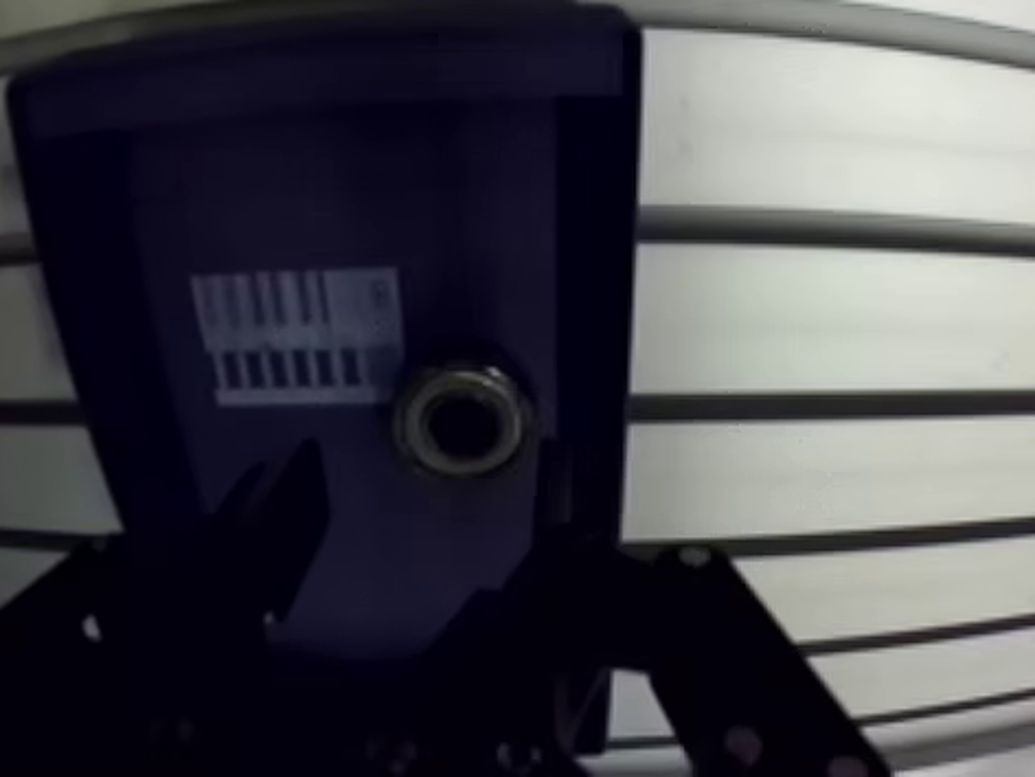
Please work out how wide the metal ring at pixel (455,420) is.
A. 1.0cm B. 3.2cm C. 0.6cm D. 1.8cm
B
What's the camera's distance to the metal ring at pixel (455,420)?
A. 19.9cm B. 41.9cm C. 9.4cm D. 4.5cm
A
